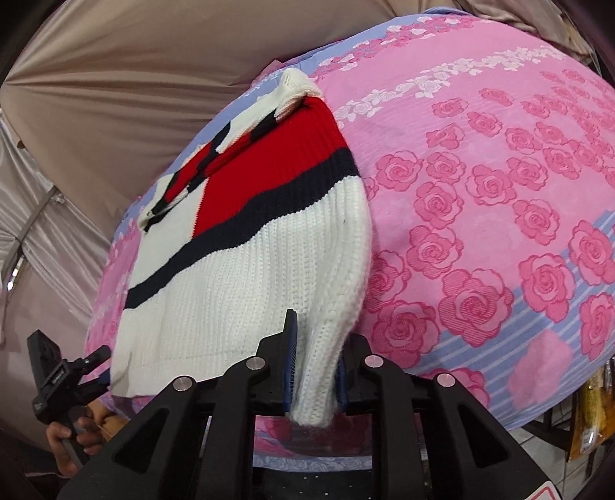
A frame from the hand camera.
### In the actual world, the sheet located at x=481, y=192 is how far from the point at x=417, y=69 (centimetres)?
23.3 centimetres

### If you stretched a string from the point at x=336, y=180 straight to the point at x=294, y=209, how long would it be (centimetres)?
3.6 centimetres

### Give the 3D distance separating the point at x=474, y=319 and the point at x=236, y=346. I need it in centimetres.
13.5 centimetres

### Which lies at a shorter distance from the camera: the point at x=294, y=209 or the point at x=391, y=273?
The point at x=391, y=273

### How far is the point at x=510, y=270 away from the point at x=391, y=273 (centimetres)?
6.6 centimetres

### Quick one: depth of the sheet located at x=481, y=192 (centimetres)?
11.1 centimetres

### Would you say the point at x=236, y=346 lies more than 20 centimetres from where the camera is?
No

